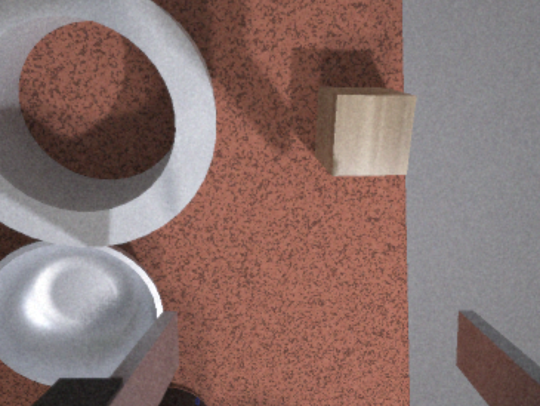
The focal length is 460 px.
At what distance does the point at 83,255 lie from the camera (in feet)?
0.816

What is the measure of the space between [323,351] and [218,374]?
0.069m

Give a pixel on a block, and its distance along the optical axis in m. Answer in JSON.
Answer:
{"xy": [364, 131], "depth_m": 0.211}

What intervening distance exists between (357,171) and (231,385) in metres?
0.168

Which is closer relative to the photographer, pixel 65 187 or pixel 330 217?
pixel 65 187

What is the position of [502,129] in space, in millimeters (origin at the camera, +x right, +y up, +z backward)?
(518, 163, -1014)

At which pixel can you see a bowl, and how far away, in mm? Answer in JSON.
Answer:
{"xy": [67, 310], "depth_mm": 259}

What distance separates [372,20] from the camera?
0.232 m

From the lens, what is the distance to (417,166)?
3.340ft

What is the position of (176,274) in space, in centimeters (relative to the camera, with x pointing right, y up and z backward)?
(-5.3, -4.1, -26.4)

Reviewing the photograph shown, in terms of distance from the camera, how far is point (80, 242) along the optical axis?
0.659ft

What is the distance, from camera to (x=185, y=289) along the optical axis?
10.55 inches

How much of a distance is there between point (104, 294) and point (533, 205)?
110.3cm

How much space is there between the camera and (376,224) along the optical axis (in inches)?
10.61

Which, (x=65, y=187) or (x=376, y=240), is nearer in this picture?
(x=65, y=187)

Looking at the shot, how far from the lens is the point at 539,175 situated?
106.3cm

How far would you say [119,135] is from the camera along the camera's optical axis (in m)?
0.235

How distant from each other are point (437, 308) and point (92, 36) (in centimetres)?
111.9
